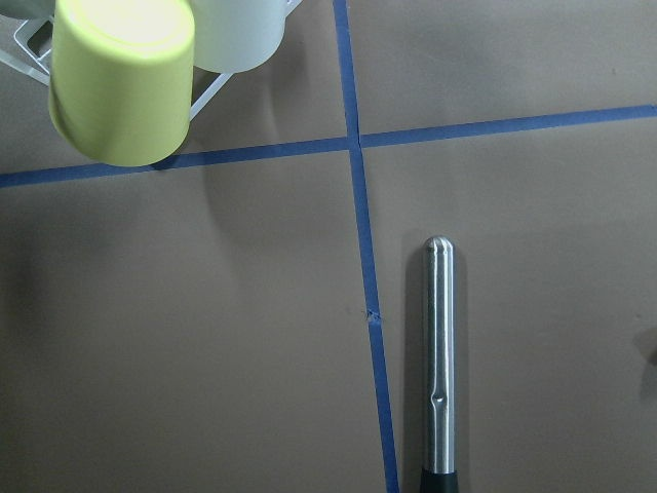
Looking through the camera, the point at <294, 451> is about 36.7 centimetres away.
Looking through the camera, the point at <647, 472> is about 37.4 centimetres away.
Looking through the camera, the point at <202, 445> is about 36.5 centimetres away.
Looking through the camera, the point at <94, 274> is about 35.9 centimetres away.
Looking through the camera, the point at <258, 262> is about 36.2 centimetres away.
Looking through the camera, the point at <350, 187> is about 36.2 centimetres away.
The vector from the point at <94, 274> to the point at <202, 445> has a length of 15.3 centimetres.
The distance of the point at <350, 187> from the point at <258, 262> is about 9.0 centimetres.
